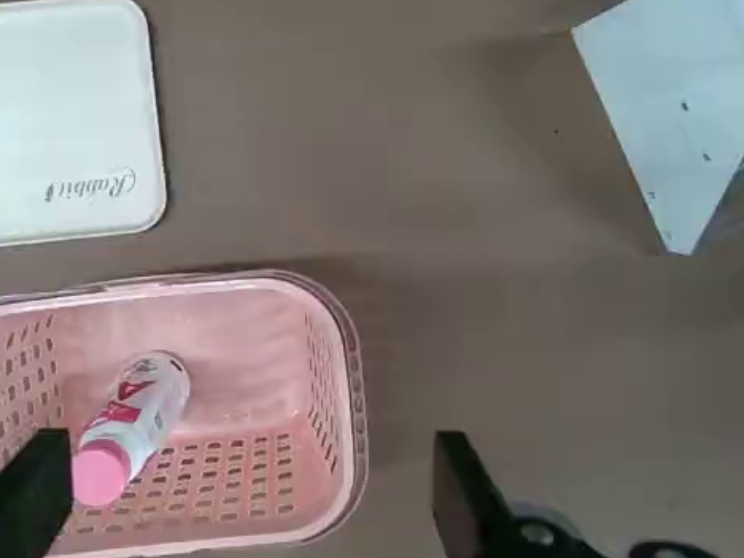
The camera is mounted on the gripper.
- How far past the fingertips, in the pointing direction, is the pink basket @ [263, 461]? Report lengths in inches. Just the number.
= 14.3
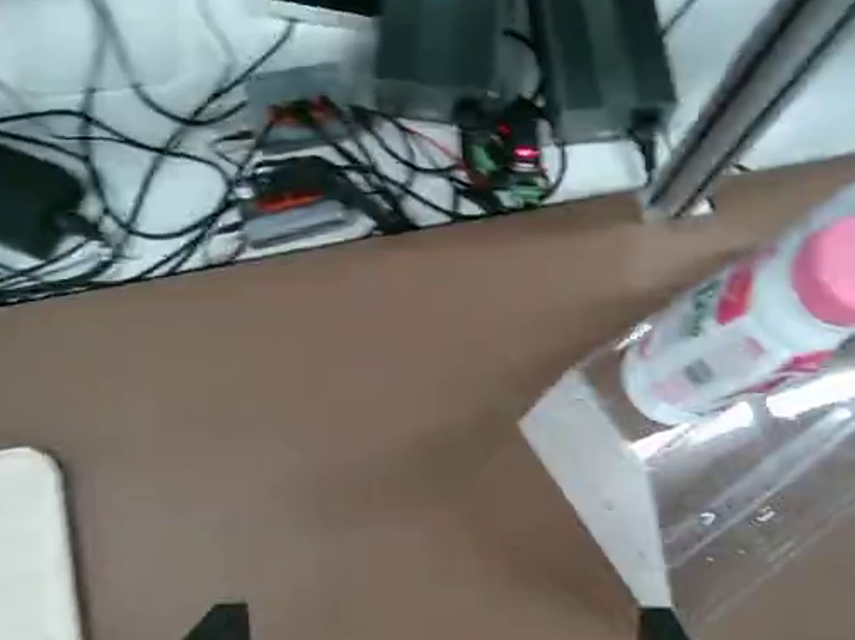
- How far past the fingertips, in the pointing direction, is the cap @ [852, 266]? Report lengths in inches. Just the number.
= 4.0
